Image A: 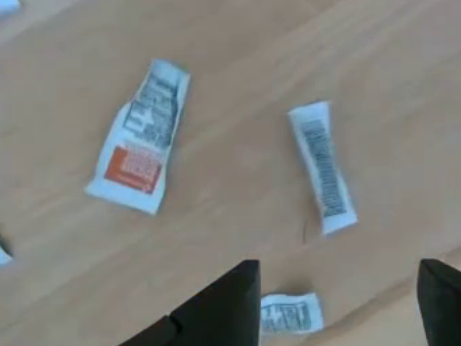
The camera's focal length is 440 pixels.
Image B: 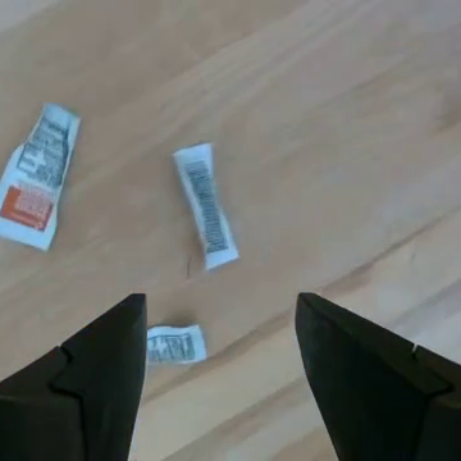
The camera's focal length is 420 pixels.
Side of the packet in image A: left.
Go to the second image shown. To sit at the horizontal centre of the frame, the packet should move right.
